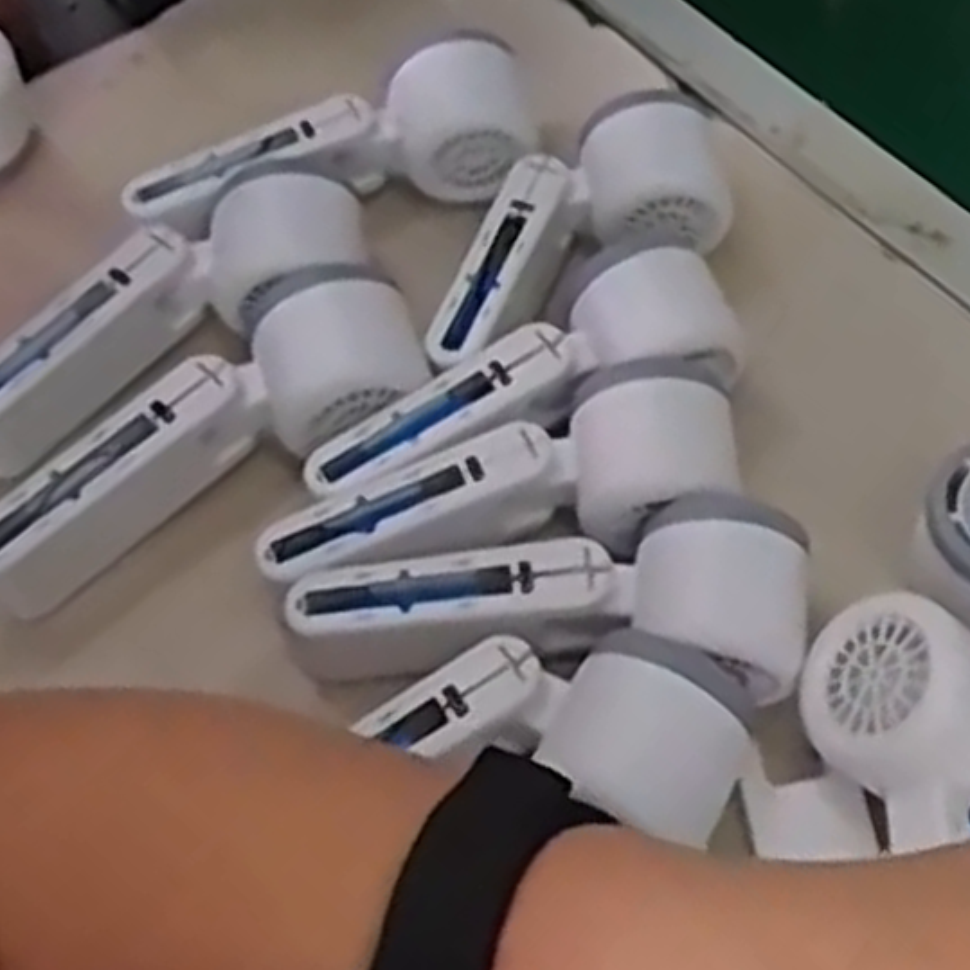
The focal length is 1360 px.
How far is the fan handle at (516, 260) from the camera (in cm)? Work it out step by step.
Opposite edges: (553, 156), (445, 369)
Actual span ≈ 9.6 cm
Span in the image = √((553 - 445)² + (369 - 156)²) = 239 px
Depth = focal length · actual span / span in the image = 1360 · 9.6 / 239 = 54.6 cm
